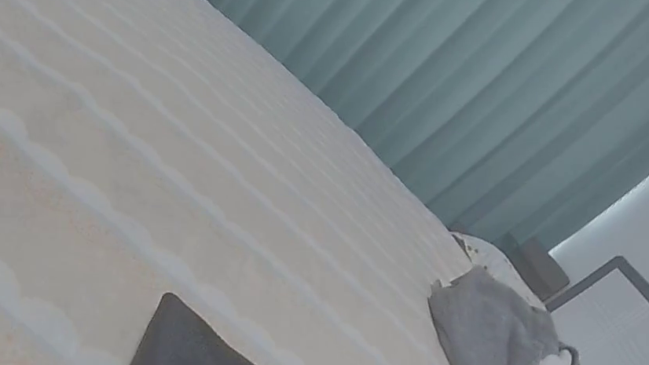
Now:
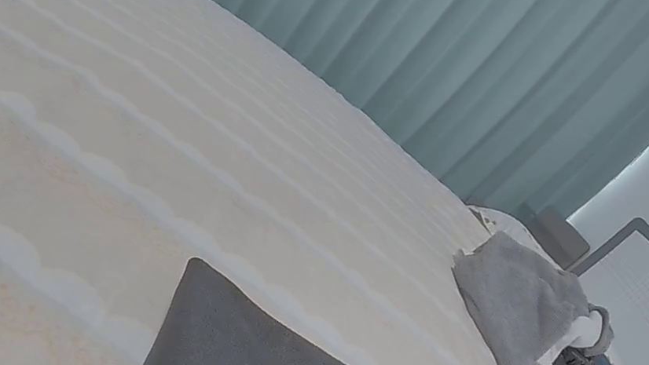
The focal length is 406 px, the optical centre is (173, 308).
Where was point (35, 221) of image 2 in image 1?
[18, 249]
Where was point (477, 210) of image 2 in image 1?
[461, 238]
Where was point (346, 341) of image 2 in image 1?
out of view
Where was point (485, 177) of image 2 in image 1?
[473, 203]
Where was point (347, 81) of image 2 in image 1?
[343, 100]
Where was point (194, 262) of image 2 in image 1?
[168, 297]
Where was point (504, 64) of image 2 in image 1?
[500, 96]
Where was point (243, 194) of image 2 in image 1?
[225, 222]
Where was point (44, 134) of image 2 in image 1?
[33, 156]
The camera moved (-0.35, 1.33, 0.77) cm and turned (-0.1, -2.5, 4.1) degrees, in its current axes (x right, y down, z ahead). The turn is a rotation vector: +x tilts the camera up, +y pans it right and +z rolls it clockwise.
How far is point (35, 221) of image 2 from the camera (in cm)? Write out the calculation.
Same point in image 1: (18, 249)
Lens distortion: small
With the camera's turn undone = (18, 249) rotated by (0.1, 2.5, -4.1) degrees = (34, 260)
Shift in y = 260 - 221 = 39 px
Pixels from centre = 260 - 308 = -48 px
Depth = (focal length * move down - pixels from centre * move ahead) / shift = (406 * 1.33 - (-48) * 0.77) / 39 = (539.98 - (-36.96)) / 39 = 576.94 / 39 = 14.8 cm
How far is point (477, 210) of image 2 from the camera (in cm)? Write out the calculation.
Same point in image 1: (461, 238)
Lens distortion: too large to triangulate
Estimated depth ≈ 107.5 cm
